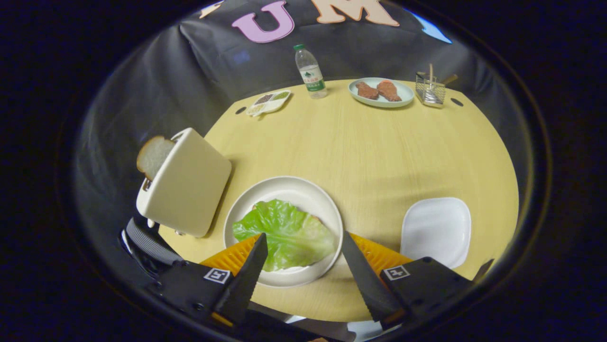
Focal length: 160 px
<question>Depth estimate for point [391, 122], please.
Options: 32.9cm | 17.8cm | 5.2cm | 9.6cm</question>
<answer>32.9cm</answer>
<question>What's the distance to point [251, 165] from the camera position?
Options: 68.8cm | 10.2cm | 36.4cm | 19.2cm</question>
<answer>36.4cm</answer>
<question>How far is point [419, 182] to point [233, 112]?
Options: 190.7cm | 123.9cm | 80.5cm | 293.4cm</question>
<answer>80.5cm</answer>
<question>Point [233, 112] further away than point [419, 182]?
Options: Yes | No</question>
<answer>Yes</answer>
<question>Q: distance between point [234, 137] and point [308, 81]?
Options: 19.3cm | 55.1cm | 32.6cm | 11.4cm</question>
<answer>32.6cm</answer>
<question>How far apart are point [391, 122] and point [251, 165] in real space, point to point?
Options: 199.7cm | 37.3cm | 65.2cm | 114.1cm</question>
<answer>37.3cm</answer>
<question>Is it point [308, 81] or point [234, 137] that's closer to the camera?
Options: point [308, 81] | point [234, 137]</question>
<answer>point [308, 81]</answer>
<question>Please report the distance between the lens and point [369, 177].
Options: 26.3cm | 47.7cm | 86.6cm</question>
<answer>26.3cm</answer>
